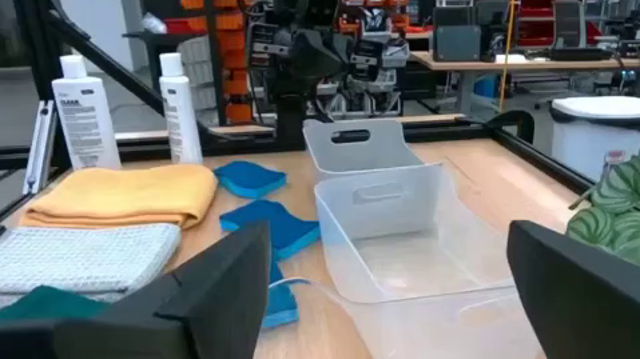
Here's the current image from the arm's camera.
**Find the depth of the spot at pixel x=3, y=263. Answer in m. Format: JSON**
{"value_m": 0.419}

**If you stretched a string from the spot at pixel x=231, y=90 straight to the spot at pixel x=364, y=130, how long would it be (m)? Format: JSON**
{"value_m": 2.512}

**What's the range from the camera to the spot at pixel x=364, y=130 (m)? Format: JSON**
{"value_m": 0.626}

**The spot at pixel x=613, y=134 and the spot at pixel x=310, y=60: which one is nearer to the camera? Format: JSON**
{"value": "spot at pixel x=310, y=60"}

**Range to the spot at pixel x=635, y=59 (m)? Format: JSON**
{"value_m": 2.218}

